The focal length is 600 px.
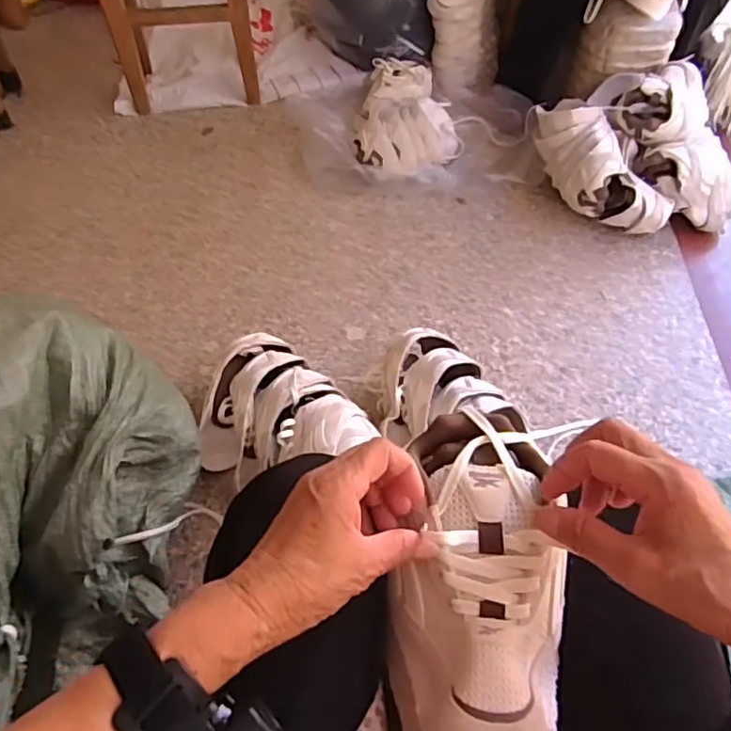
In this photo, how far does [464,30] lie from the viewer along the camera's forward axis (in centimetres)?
143.1

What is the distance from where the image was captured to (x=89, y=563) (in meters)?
0.705

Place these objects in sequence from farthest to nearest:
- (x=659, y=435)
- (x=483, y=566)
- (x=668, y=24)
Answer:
(x=668, y=24), (x=659, y=435), (x=483, y=566)

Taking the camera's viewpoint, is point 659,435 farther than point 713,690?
Yes

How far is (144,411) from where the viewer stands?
770mm

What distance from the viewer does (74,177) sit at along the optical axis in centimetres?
127.1

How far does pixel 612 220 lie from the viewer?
119.0 cm

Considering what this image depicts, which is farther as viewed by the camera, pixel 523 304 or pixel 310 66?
pixel 310 66

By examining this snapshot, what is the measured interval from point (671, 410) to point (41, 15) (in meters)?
2.056

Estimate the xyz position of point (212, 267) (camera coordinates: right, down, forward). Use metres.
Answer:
(-0.296, -0.190, 1.147)

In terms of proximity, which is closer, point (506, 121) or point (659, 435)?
point (659, 435)

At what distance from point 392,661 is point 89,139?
1355 millimetres

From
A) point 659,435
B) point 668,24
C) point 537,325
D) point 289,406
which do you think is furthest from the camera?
point 668,24

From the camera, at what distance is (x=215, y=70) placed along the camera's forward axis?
4.993 ft

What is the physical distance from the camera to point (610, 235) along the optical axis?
124.6 centimetres

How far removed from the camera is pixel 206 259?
1.158 meters

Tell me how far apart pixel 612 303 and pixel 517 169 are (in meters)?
0.413

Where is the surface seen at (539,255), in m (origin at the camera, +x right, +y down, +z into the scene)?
(0.346, -0.220, 1.184)

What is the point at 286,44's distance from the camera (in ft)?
5.163

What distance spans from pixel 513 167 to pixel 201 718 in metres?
1.287

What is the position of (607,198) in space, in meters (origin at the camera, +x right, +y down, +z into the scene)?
(0.475, -0.329, 1.166)

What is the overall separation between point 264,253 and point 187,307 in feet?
0.612

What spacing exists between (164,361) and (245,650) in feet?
2.559
